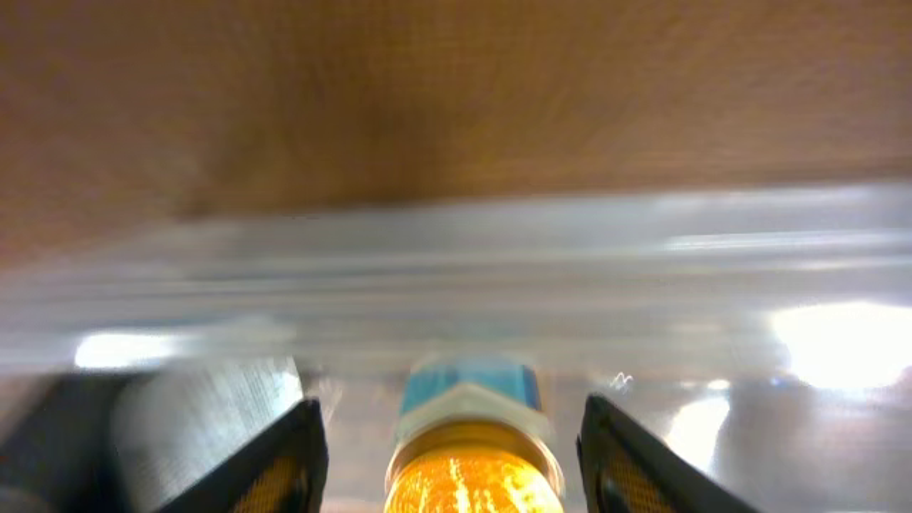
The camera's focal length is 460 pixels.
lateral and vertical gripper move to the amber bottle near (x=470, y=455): 0.4 centimetres to the right, 0.9 centimetres down
